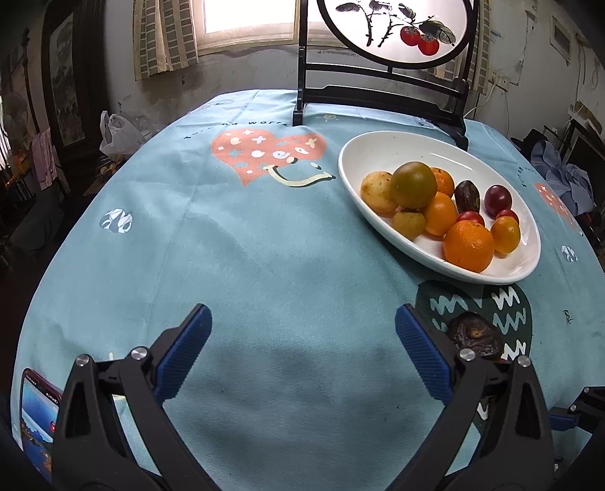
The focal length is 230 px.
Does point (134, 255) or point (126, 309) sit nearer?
point (126, 309)

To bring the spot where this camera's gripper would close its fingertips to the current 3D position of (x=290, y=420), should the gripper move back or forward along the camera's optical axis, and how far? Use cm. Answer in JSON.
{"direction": "back", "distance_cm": 2.9}

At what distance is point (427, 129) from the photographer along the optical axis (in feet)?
1.343

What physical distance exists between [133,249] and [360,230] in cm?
20.7

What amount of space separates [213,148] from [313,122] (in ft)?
0.620

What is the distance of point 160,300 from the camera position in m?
0.146

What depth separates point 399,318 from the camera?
0.106m

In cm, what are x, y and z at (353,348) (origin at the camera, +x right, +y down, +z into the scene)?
(3.2, 6.9, 13.3)

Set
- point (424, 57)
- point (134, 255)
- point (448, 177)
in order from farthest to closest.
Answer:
point (424, 57) > point (448, 177) > point (134, 255)

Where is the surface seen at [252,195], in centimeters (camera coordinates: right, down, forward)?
(-4.9, -4.4, 22.3)

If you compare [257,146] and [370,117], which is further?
[370,117]

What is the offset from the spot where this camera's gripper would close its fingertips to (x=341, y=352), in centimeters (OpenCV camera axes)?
(2.4, 3.6, 0.1)

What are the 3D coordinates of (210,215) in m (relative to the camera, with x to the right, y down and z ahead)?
(-0.085, -0.022, 0.203)

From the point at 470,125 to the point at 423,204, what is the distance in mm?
590

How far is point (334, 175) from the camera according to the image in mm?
250

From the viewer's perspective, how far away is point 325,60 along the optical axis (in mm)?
799

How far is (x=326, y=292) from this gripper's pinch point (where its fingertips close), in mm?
33

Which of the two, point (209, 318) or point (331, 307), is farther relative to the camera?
point (331, 307)

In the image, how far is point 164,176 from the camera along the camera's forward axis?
0.240 metres

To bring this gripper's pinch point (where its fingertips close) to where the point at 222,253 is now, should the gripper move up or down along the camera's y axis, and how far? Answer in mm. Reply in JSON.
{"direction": "up", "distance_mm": 24}

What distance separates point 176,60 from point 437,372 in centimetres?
120.2

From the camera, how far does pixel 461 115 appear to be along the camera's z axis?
0.357 metres

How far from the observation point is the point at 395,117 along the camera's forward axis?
1.439ft

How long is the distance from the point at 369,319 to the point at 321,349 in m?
0.039

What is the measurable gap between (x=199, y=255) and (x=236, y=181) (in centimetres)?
10.0

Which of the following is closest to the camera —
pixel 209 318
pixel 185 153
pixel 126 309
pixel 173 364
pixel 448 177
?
pixel 173 364

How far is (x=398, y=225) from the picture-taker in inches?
6.93
